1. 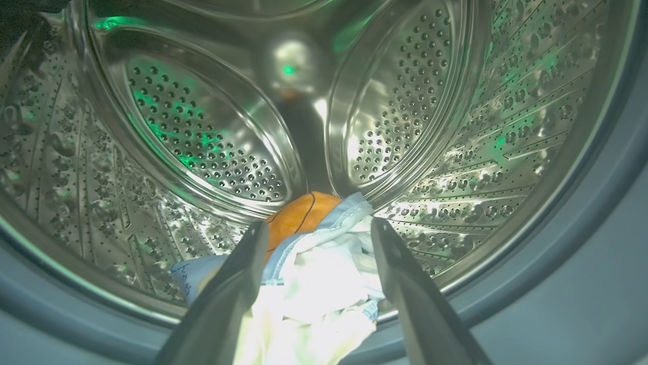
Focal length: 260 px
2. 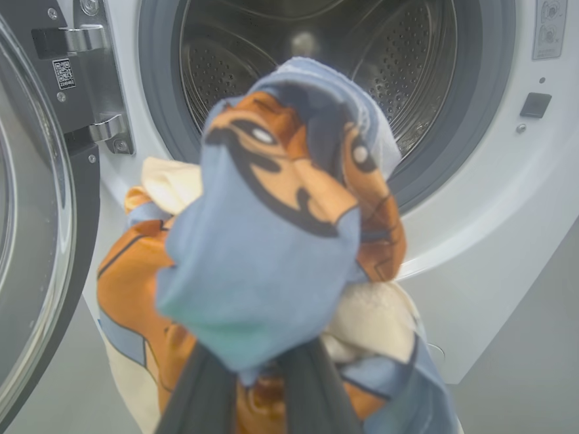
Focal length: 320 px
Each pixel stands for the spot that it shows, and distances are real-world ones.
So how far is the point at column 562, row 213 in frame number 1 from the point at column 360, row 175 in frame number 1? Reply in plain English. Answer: The segment joining the point at column 562, row 213 in frame number 1 and the point at column 360, row 175 in frame number 1 has a length of 312 mm.
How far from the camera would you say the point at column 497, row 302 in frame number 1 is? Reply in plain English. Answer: From the lens, the point at column 497, row 302 in frame number 1 is about 138 mm away.
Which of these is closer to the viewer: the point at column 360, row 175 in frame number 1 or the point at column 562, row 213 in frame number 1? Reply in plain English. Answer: Between the point at column 360, row 175 in frame number 1 and the point at column 562, row 213 in frame number 1, the one closer to the camera is the point at column 562, row 213 in frame number 1.
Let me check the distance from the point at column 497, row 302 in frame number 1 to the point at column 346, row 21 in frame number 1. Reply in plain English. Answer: As the crow flies, the point at column 497, row 302 in frame number 1 to the point at column 346, row 21 in frame number 1 is 344 mm.
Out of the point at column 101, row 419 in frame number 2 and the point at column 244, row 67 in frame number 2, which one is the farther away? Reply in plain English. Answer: Of the point at column 101, row 419 in frame number 2 and the point at column 244, row 67 in frame number 2, the one sitting further away is the point at column 244, row 67 in frame number 2.
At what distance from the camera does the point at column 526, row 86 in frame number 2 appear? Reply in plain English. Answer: From the lens, the point at column 526, row 86 in frame number 2 is about 305 mm away.
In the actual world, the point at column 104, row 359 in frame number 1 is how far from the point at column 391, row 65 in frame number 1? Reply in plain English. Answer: The point at column 391, row 65 in frame number 1 lies at a distance from the point at column 104, row 359 in frame number 1 of about 414 mm.
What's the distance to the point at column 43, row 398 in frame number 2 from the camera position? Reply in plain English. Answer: In camera coordinates, the point at column 43, row 398 in frame number 2 has a depth of 466 mm.
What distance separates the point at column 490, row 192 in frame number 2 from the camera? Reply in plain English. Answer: The distance from the camera to the point at column 490, row 192 in frame number 2 is 357 mm.
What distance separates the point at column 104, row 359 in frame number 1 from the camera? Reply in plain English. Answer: The point at column 104, row 359 in frame number 1 lies at roughly 130 mm from the camera.
